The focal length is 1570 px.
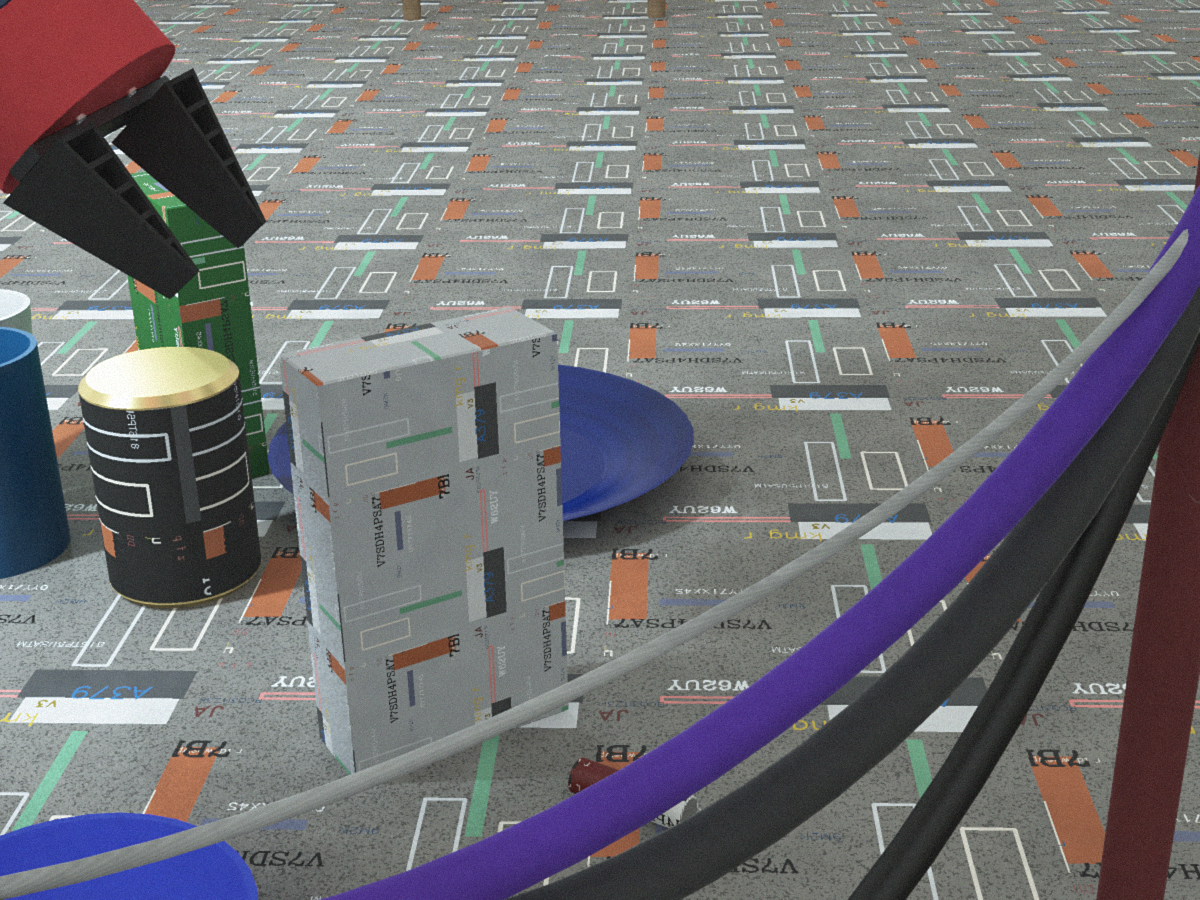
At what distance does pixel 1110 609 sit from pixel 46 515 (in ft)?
1.728

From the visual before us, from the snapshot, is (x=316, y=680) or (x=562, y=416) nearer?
(x=316, y=680)

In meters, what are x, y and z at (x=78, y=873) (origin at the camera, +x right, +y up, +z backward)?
(-0.070, -0.057, -0.210)

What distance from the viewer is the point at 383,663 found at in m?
0.612

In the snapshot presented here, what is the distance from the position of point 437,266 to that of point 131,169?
0.485 m

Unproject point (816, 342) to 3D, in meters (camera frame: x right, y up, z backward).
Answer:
(0.149, 0.074, -1.083)

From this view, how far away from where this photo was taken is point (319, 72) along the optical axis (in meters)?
2.048

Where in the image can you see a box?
(428, 528)

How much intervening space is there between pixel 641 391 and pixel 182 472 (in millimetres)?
314

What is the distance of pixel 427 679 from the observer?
62.6 cm

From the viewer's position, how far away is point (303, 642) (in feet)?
2.386

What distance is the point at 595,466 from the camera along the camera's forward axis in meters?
0.891

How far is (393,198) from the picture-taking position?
4.779 ft

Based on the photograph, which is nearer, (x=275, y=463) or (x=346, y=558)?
(x=346, y=558)

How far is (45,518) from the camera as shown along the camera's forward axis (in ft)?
2.616

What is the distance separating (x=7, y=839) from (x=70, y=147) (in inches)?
9.44

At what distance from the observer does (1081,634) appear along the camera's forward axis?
72.2cm

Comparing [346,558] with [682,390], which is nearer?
[346,558]
